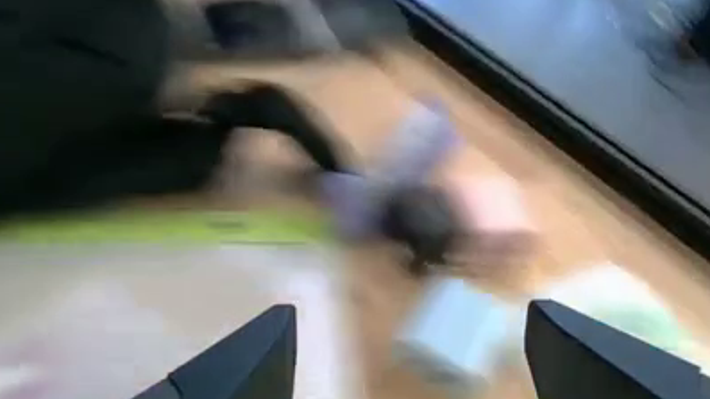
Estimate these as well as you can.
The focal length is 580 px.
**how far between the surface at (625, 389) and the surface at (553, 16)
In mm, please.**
approx. 2647 millimetres

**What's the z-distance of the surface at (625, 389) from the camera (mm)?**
approx. 72 millimetres

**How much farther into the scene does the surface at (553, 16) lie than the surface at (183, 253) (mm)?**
approx. 2172 millimetres

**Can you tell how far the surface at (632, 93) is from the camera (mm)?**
approx. 2146 millimetres

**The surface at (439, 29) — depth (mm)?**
approx. 461 millimetres

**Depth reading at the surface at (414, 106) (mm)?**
approx. 416 millimetres

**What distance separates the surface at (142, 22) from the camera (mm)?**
approx. 322 millimetres

